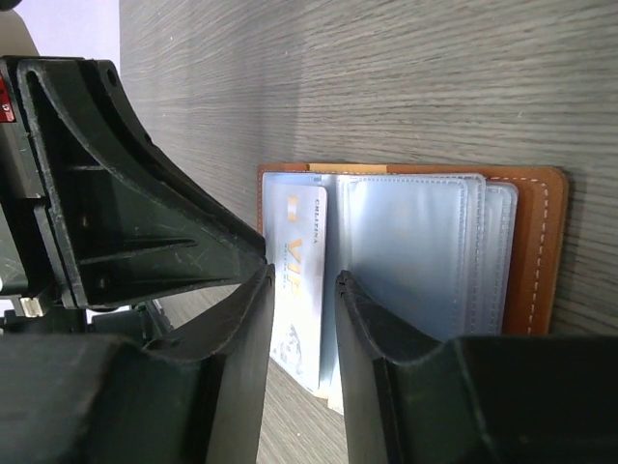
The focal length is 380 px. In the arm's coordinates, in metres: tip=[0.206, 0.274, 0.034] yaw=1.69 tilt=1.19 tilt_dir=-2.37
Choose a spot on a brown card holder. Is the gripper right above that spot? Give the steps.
Brown card holder: pixel (544, 186)
Spot straight below the gripper: (321, 275)
Error right in the picture ~ 0.080 m
Error up in the picture ~ 0.033 m
Picture right, in the arm's axes = (cos(yaw), sin(yaw)) = (cos(1.69), sin(1.69)) = (-0.119, 0.993)
Picture up, in the arm's axes = (-sin(yaw), cos(yaw)) = (-0.993, -0.119)
Move = error right * picture right + error up * picture up = 0.080 * (-0.119, 0.993) + 0.033 * (-0.993, -0.119) = (-0.042, 0.076) m
Goal = tip + move = (0.206, 0.274) + (-0.042, 0.076) = (0.164, 0.350) m
Distance to move = sqrt((-0.042)**2 + 0.076**2) = 0.087 m
Lined up (within 0.02 m)? 0.087 >= 0.02, so no
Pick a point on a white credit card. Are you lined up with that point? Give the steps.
White credit card: pixel (294, 208)
Spot straight below the gripper: (321, 275)
Error right in the picture ~ -0.019 m
Error up in the picture ~ 0.027 m
Picture right, in the arm's axes = (cos(yaw), sin(yaw)) = (cos(1.69), sin(1.69)) = (-0.119, 0.993)
Picture up, in the arm's axes = (-sin(yaw), cos(yaw)) = (-0.993, -0.119)
Move = error right * picture right + error up * picture up = -0.019 * (-0.119, 0.993) + 0.027 * (-0.993, -0.119) = (-0.025, -0.022) m
Goal = tip + move = (0.206, 0.274) + (-0.025, -0.022) = (0.181, 0.252) m
Distance to move = sqrt((-0.025)**2 + (-0.022)**2) = 0.033 m
Lined up (within 0.02 m)? 0.033 >= 0.02, so no
